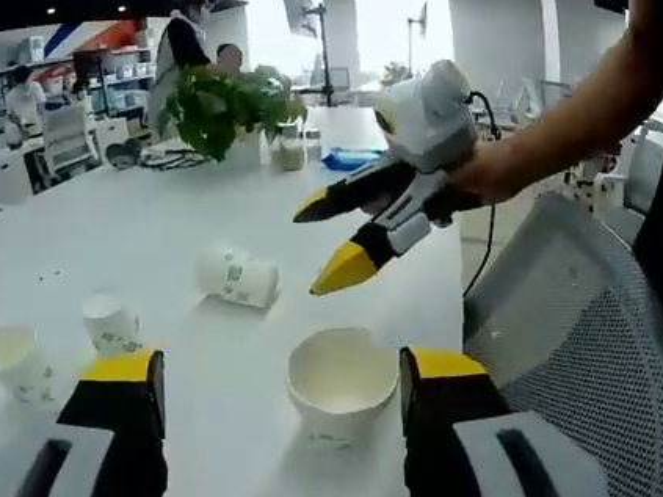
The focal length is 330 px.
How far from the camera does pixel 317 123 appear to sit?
1.49 metres

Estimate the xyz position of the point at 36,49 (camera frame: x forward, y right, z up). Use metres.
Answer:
(2.828, -4.469, 2.914)

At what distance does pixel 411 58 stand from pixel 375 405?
3161 mm

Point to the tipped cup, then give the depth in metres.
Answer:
[237, 276], 0.371 metres

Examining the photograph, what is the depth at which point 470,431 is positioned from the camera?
65mm

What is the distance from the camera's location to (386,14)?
4.50 meters

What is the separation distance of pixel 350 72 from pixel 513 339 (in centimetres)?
565.9

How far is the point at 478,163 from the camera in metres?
0.25

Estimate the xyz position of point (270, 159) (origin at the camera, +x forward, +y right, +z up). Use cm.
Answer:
(97.1, -18.5, 27.2)

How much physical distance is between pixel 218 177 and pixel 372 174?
623 mm

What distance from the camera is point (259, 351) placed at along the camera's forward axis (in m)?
0.34

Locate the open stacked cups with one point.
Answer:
(340, 381)

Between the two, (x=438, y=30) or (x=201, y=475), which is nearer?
(x=201, y=475)

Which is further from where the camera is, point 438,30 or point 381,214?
point 438,30

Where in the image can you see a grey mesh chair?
(593, 355)

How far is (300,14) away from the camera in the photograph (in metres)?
1.83

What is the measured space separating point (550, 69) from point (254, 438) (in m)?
5.44

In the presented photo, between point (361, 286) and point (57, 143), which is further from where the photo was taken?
point (57, 143)

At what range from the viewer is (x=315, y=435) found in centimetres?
21.1

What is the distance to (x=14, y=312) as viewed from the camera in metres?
0.32
